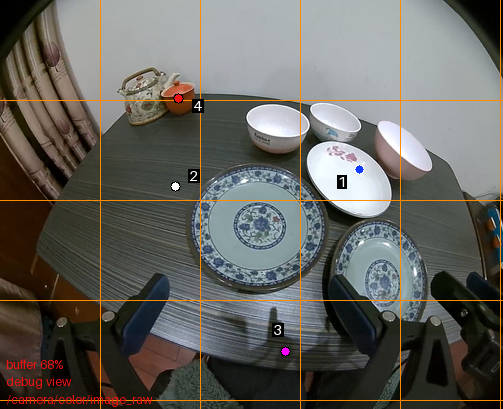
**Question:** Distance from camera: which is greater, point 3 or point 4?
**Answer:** point 4

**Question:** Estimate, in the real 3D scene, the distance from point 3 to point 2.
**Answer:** 29.3 cm

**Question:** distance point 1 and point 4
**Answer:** 44.3 cm

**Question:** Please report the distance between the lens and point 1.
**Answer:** 34.0 cm

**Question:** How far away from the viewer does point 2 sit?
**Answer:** 30.7 cm

